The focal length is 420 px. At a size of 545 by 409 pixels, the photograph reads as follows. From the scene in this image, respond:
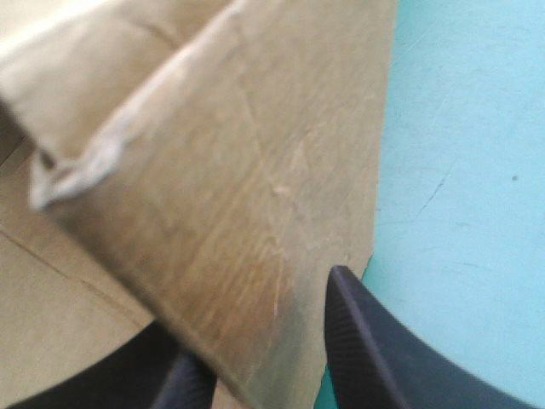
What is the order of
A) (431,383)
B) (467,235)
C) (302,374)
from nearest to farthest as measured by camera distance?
(431,383) < (302,374) < (467,235)

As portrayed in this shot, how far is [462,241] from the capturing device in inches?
8.53

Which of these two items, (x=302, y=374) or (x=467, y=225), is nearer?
(x=302, y=374)

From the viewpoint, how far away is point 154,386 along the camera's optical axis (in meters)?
0.06

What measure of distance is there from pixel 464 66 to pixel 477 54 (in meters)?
0.01

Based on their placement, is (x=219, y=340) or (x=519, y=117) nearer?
(x=219, y=340)

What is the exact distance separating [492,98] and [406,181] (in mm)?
72

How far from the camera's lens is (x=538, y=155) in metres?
0.23

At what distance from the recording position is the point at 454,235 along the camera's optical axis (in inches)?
8.62

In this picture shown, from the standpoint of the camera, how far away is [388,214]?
0.23 m

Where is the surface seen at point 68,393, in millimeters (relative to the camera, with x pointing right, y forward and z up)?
(-29, 61, -30)

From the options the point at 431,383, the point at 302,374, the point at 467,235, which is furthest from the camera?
the point at 467,235

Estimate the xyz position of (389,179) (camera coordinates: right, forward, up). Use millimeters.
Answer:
(68, 241, 3)

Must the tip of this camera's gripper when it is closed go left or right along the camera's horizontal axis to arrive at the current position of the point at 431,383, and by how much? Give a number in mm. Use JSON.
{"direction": "right", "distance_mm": 24}

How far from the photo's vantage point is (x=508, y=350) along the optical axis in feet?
0.63

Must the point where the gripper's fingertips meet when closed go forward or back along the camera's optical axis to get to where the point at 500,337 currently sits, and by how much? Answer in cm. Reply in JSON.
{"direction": "forward", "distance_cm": 7.2}

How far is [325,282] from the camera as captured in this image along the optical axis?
0.461ft

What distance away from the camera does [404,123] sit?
25.4 cm

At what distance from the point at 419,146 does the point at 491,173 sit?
0.04 m

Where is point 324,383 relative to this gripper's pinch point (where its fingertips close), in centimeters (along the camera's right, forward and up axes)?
(2.3, 7.8, -6.2)

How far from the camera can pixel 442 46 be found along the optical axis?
0.893 feet

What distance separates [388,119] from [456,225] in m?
0.08

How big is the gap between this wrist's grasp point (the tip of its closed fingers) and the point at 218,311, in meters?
0.04

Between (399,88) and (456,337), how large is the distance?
149mm

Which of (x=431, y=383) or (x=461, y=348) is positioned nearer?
(x=431, y=383)

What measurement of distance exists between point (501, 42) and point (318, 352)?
22.0 cm

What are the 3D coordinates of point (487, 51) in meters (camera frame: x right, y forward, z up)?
(0.133, 0.262, 0.082)
